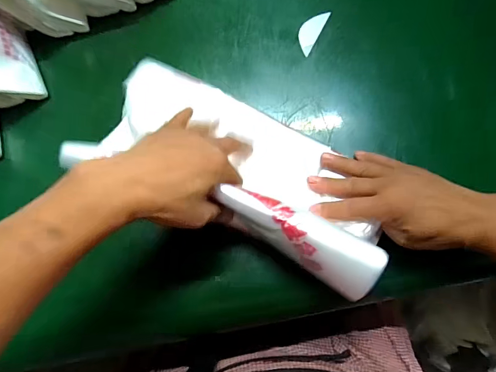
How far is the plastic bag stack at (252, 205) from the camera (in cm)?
35.3
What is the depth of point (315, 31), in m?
0.422
